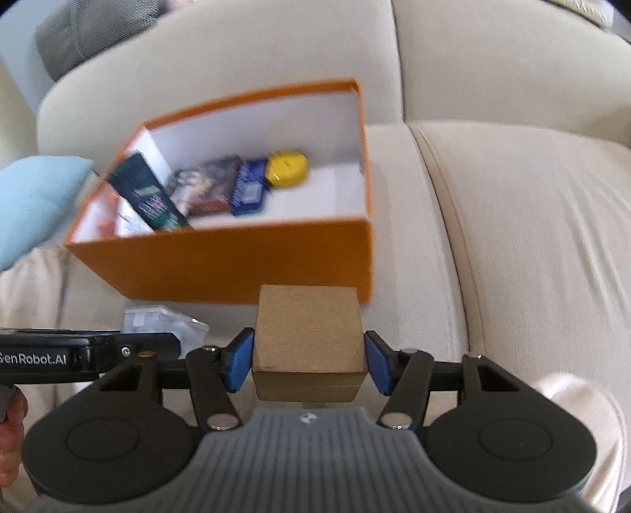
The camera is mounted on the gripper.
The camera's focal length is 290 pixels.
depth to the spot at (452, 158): 0.38 meters.
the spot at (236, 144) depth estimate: 0.37 meters.
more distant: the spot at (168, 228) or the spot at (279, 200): The spot at (279, 200).
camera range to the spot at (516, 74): 0.34 meters.
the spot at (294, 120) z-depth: 0.33 meters.
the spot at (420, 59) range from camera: 0.37 meters.
